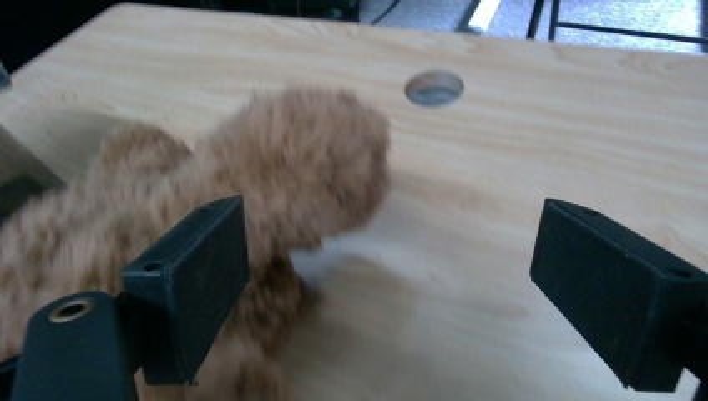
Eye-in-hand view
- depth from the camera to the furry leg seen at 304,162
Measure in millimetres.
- About 179 millimetres
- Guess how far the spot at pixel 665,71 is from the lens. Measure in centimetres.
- About 27.7 centimetres
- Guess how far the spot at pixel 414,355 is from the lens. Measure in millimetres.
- About 189 millimetres
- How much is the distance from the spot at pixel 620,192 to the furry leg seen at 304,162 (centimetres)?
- About 19.4 centimetres
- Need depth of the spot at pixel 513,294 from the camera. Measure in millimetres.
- About 198 millimetres
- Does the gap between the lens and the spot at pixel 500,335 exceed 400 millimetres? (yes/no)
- No
